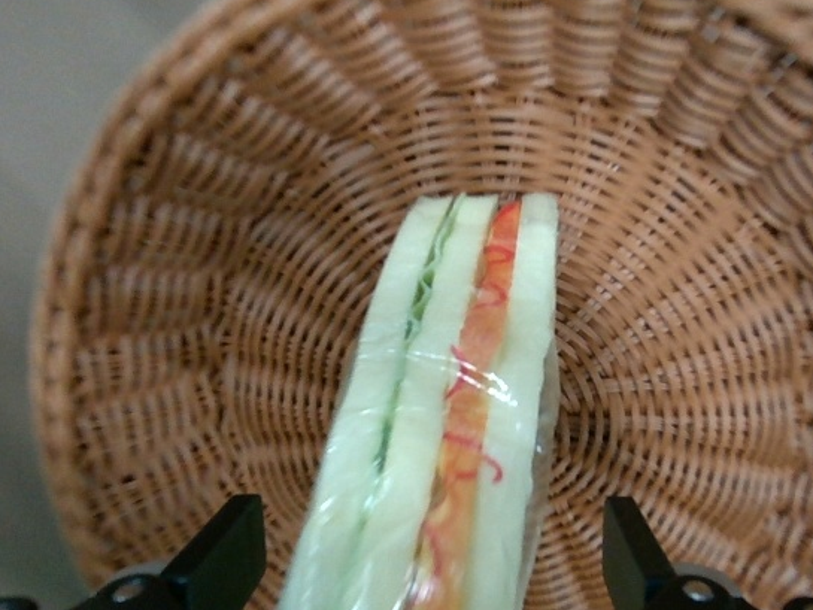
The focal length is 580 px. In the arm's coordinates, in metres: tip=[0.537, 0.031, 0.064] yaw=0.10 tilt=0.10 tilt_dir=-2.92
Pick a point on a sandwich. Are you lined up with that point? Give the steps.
Sandwich: at (448, 448)
Going straight down, the gripper lands at: (438, 504)
Gap right in the image ≈ 0.008 m
Gap up in the image ≈ 0.027 m
Image right, in the arm's axes = (cos(yaw), sin(yaw)) = (cos(0.10), sin(0.10)) = (0.995, 0.100)
Image up, in the arm's axes = (-sin(yaw), cos(yaw)) = (-0.100, 0.995)
Move = gap right × image right + gap up × image up = 0.008 × (0.995, 0.100) + 0.027 × (-0.100, 0.995) = (0.005, 0.028) m
Goal = tip + move = (0.537, 0.031) + (0.005, 0.028) = (0.542, 0.059) m
Distance to move = √(0.005² + 0.028²) = 0.028 m
Lined up (within 0.02 m)? 0.028 ≥ 0.02, so no
